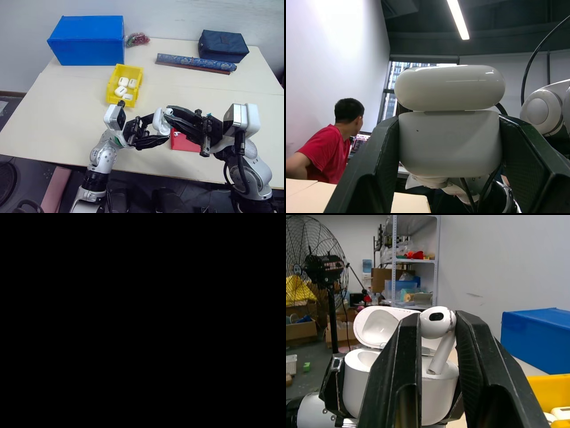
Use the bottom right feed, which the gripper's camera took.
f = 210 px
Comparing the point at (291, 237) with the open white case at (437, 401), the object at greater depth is the point at (291, 237).
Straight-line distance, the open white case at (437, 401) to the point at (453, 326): 38 millimeters.
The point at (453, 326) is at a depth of 94 millimeters.
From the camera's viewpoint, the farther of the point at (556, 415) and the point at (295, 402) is the point at (556, 415).
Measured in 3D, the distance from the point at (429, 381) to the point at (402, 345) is 37 millimeters.
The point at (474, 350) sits 66 millimeters from the camera.
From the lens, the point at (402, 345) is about 69 millimeters away.
